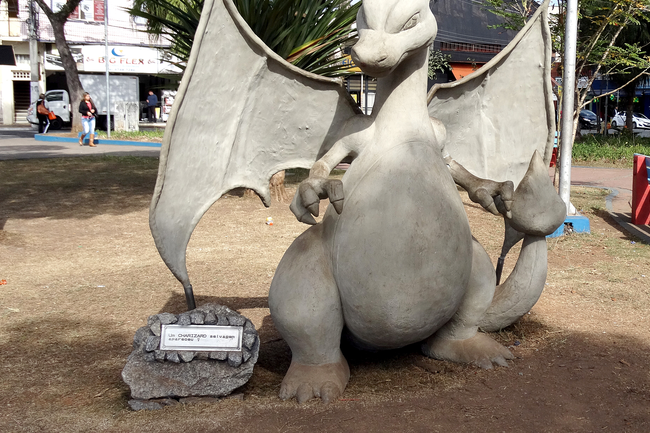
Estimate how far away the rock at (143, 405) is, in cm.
290.8
